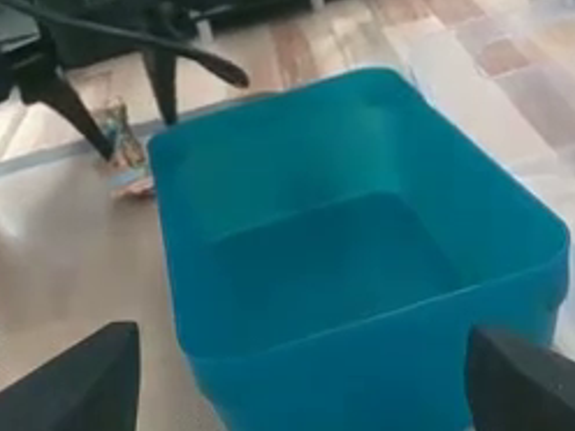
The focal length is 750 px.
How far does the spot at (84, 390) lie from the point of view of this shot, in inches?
3.1 inches
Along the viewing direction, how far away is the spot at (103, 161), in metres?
0.524 metres
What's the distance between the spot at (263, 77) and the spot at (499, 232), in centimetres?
33.7 centimetres
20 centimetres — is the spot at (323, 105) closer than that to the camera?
No
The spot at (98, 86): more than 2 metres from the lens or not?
No
